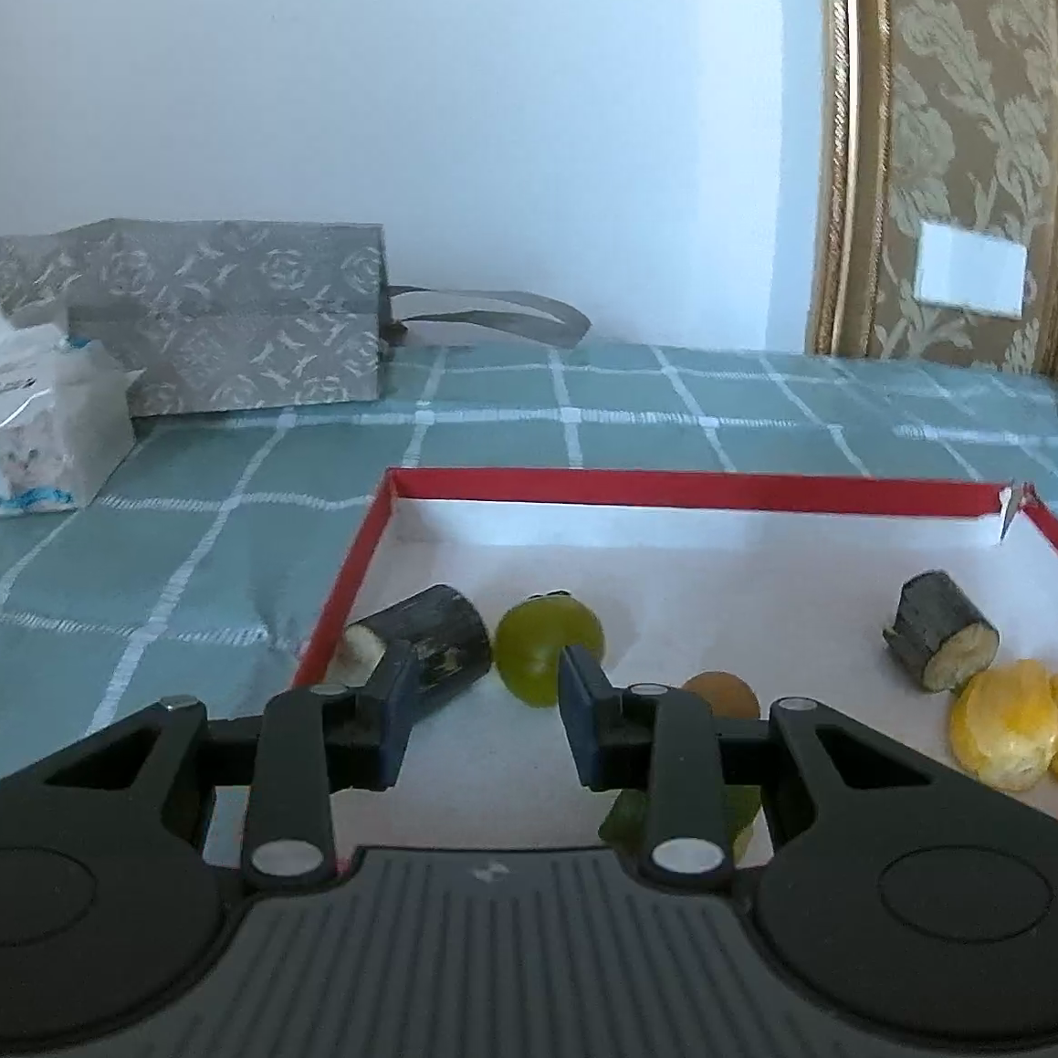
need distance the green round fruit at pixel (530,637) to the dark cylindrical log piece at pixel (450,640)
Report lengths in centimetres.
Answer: 2.4 cm.
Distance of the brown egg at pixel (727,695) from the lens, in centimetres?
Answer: 18.1 cm.
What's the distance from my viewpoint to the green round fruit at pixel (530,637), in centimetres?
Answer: 20.1 cm.
